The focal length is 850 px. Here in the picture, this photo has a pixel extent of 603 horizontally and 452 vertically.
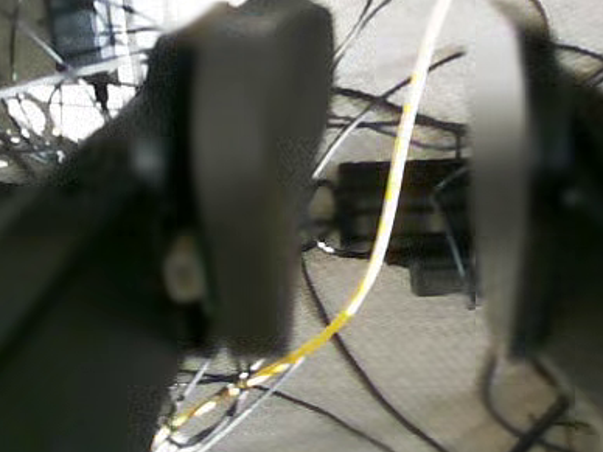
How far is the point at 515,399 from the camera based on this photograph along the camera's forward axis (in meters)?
1.06

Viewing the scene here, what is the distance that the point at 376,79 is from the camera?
2.610ft

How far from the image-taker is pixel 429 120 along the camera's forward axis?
2.694ft

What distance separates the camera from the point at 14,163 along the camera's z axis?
2.858ft

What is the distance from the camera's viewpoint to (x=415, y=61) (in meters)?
0.78

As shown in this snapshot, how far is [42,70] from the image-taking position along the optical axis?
80.4cm

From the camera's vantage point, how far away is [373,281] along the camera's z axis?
949 millimetres

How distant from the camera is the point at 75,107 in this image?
32.57 inches
